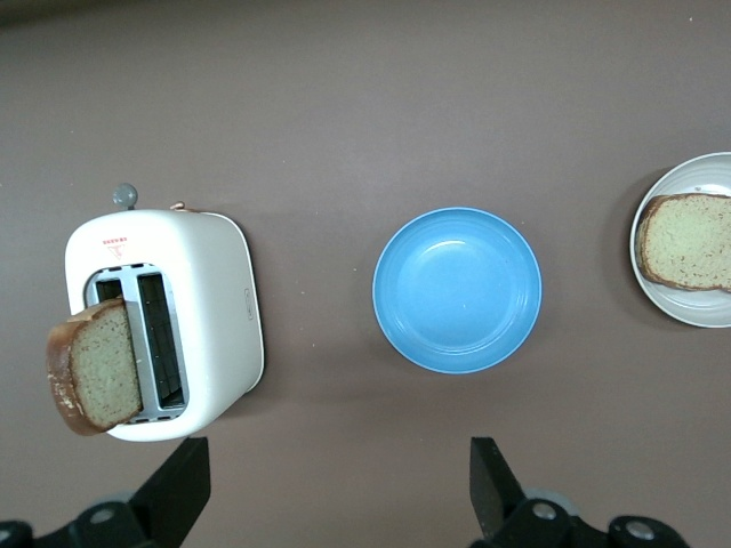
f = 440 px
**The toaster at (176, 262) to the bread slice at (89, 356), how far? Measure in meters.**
0.105

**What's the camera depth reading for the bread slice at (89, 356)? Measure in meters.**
0.360

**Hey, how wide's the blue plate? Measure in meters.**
0.196

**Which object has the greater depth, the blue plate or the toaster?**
blue plate

